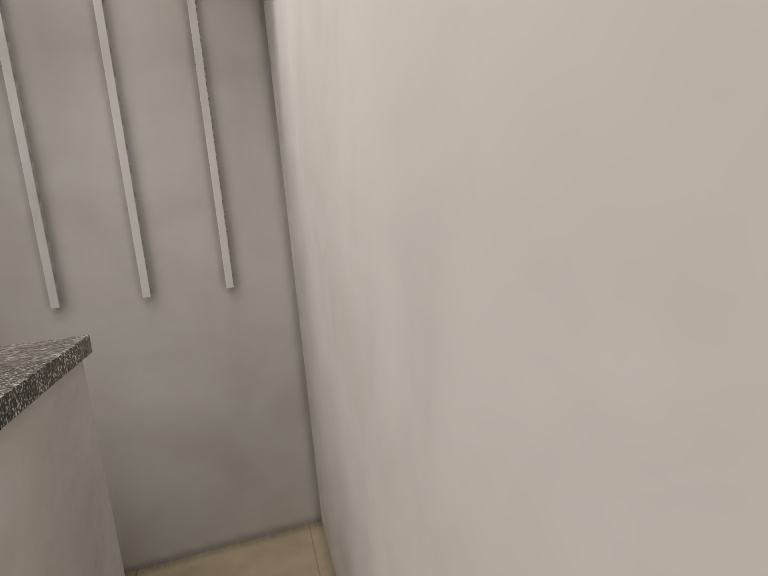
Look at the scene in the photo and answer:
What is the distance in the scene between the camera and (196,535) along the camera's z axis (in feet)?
5.36

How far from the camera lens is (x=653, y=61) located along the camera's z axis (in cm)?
15.9

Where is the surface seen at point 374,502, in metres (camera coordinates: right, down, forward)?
(-0.015, 0.345, 0.732)

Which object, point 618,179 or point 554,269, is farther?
point 554,269

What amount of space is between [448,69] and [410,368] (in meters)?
0.28

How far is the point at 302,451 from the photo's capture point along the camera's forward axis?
170.7 cm

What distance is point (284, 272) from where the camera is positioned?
1.60 metres

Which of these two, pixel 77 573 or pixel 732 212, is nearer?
pixel 732 212

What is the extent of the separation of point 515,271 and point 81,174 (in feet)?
5.05

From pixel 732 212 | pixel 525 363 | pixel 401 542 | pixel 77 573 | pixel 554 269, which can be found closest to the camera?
pixel 732 212

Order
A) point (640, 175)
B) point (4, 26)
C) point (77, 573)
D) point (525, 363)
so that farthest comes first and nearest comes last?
1. point (4, 26)
2. point (77, 573)
3. point (525, 363)
4. point (640, 175)

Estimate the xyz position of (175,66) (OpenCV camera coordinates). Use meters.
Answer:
(-0.650, -0.690, 1.418)

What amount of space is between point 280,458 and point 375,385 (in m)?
1.23

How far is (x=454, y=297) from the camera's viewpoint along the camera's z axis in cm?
34.2

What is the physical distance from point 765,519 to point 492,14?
10.00 inches

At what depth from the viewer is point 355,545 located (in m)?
0.99

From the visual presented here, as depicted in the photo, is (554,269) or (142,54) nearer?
(554,269)

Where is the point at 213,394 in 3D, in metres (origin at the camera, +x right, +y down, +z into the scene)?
(-0.594, 0.371, 1.585)

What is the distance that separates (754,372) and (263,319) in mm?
1559

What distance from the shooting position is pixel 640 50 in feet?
0.54

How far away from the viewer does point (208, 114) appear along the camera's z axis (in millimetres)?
1445

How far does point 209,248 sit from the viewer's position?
151.7 centimetres

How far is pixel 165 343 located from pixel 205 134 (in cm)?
69.6
